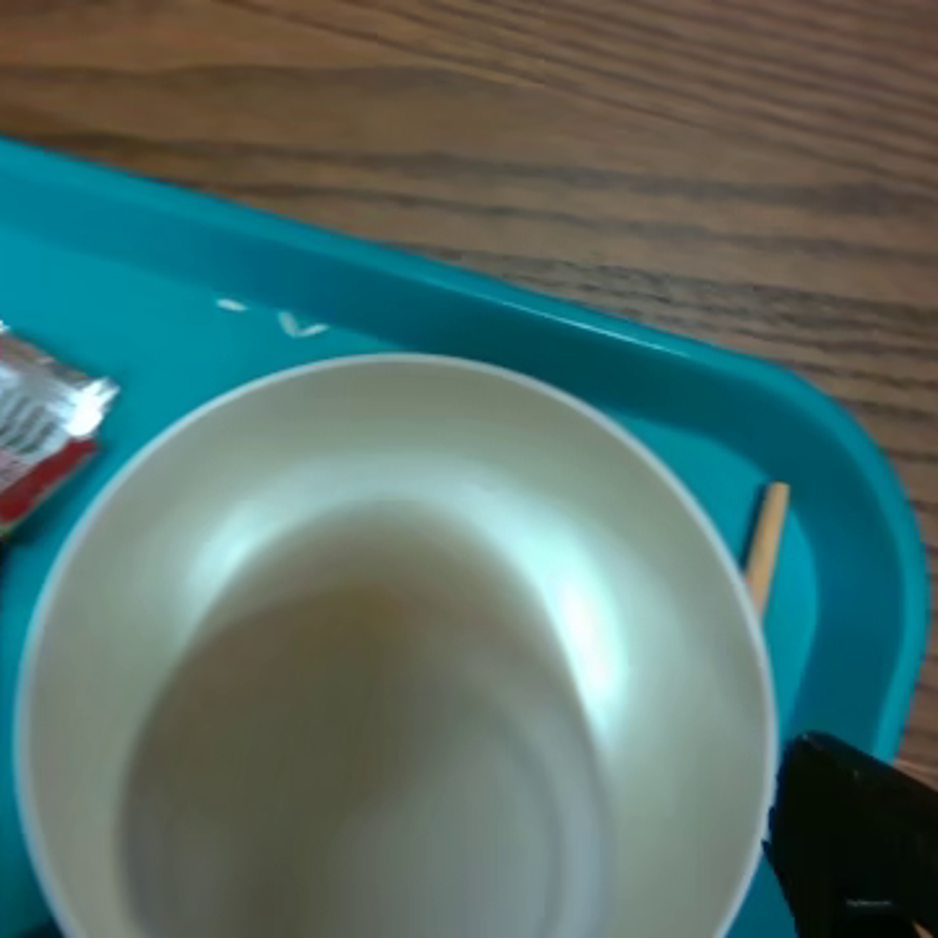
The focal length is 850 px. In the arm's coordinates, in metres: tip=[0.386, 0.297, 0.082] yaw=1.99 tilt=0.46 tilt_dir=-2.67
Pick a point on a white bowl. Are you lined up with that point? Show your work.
White bowl: at (397, 725)
Going straight down, the gripper lands at: (380, 654)
Gap right in the image ≈ 0.004 m
Gap up in the image ≈ -0.014 m
Image right, in the arm's axes = (cos(yaw), sin(yaw)) = (cos(1.99), sin(1.99)) = (-0.407, 0.913)
Image up, in the arm's axes = (-sin(yaw), cos(yaw)) = (-0.913, -0.407)
Move = gap right * image right + gap up * image up = 0.004 * (-0.407, 0.913) + (-0.014) * (-0.913, -0.407) = (0.011, 0.009) m
Goal = tip + move = (0.386, 0.297) + (0.011, 0.009) = (0.397, 0.306) m
Length of the move = sqrt(0.011^2 + 0.009^2) = 0.014 m
Lined up (within 0.02 m)? 0.014 < 0.02, so yes
